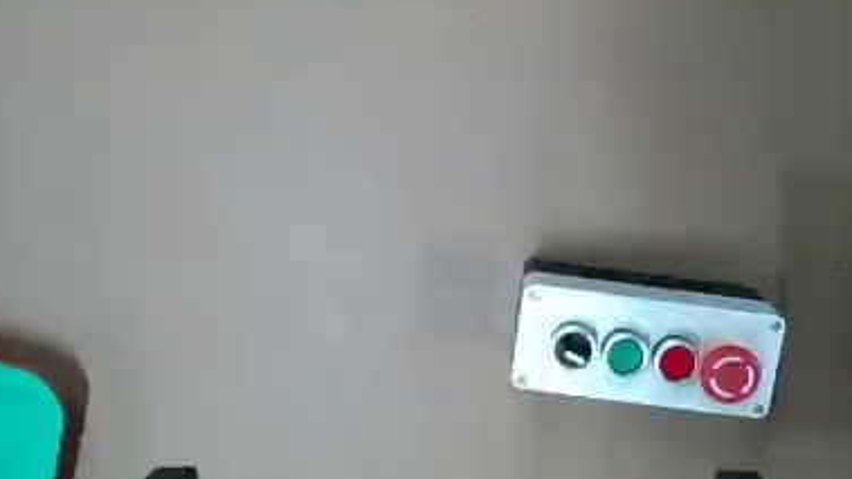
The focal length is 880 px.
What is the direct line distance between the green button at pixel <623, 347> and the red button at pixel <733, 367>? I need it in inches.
2.7
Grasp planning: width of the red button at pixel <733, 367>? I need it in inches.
1.4
